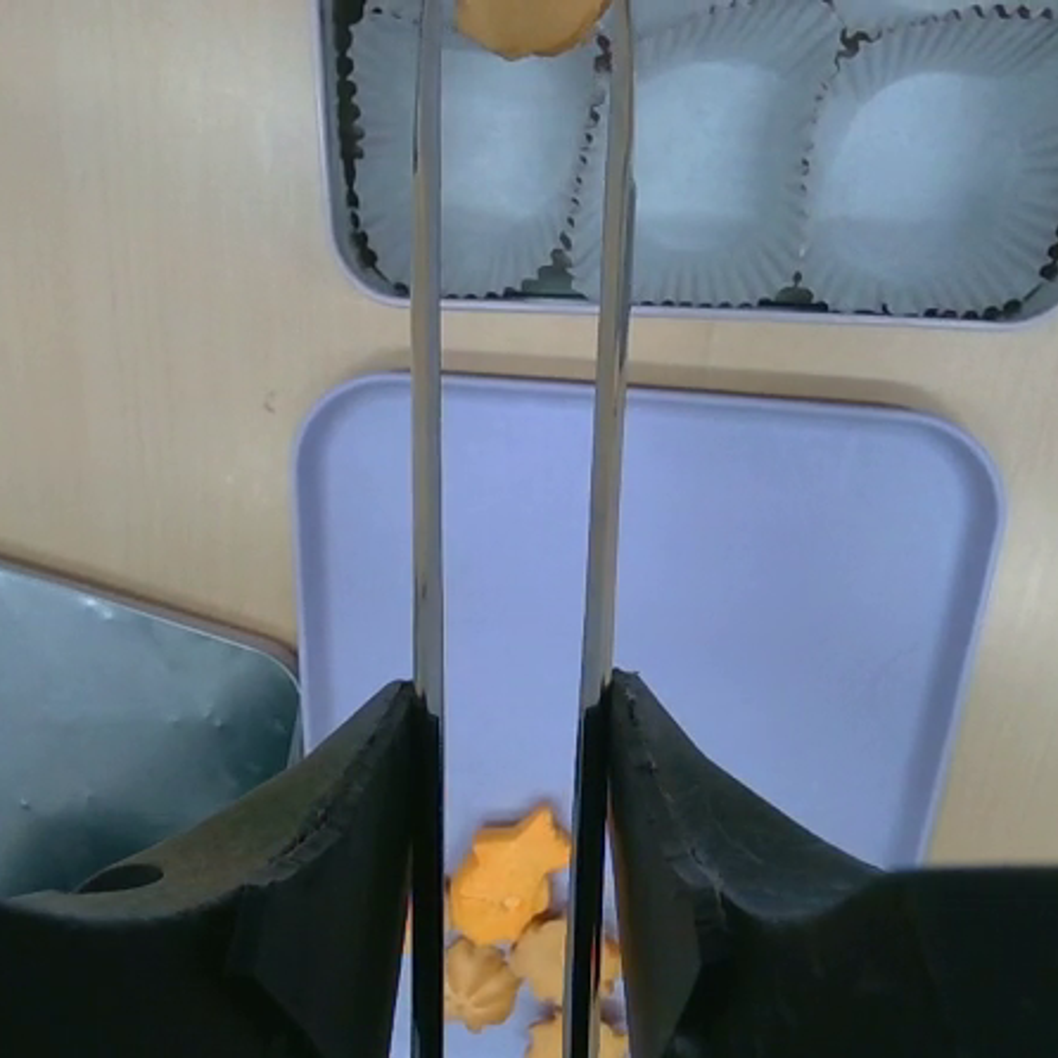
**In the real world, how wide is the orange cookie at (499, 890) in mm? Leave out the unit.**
33

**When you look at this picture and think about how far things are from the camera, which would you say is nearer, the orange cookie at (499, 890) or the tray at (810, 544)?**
tray

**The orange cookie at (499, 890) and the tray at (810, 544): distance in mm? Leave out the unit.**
168

